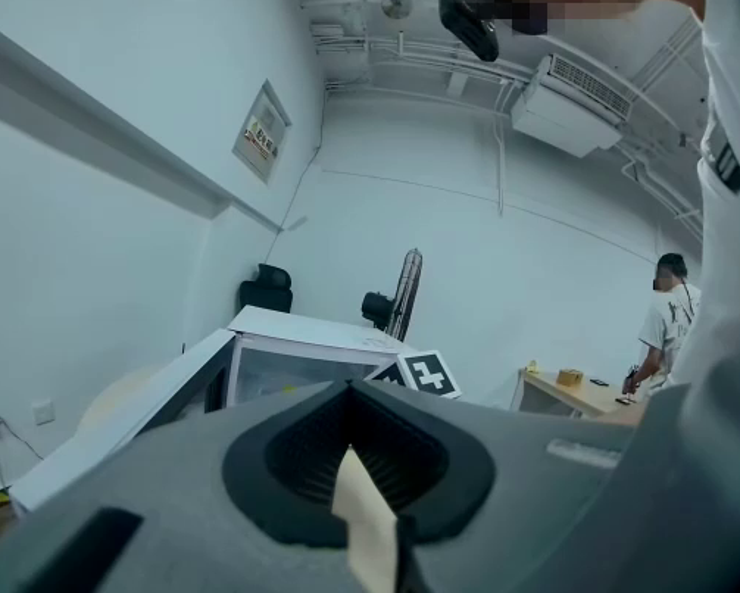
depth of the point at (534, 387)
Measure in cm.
171
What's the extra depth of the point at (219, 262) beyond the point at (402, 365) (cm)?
88
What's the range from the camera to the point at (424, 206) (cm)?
175
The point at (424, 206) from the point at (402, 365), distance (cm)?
177
